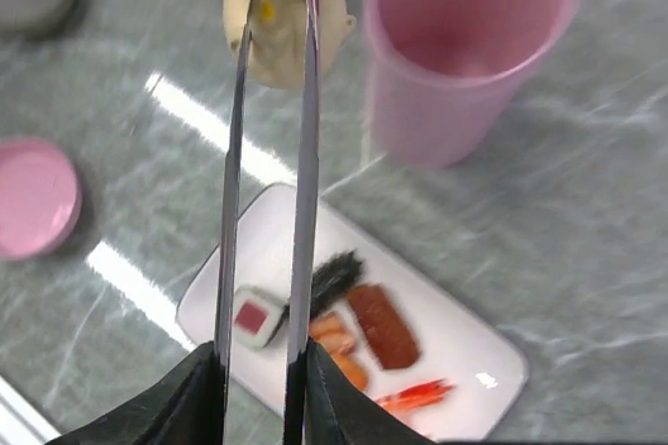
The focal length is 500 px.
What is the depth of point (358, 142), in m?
0.419
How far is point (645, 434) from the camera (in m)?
0.378
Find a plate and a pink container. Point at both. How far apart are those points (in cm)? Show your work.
Plate: pixel (18, 195), depth ≈ 45.9 cm
Pink container: pixel (453, 52), depth ≈ 40.1 cm
Offset across the image ≈ 39.8 cm
Depth offset = 45.9 - 40.1 = 5.8 cm
Distance = √(offset across the image² + depth offset²) = √(39.8² + 5.8²) = 40.2 cm
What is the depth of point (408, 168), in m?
0.412
